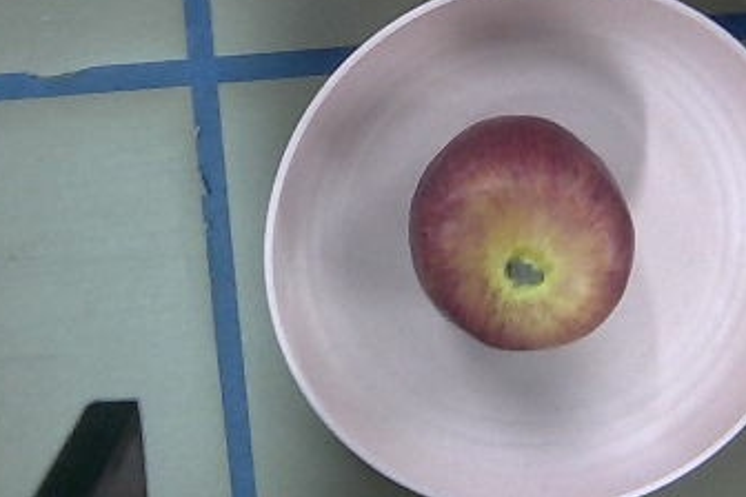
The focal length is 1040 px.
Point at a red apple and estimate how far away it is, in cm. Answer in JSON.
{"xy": [520, 218], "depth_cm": 32.0}
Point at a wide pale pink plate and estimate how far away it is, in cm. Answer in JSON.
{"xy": [585, 424], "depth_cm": 40.2}
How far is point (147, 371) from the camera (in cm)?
40.5
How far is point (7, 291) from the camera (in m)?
0.40
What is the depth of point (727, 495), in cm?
41.7
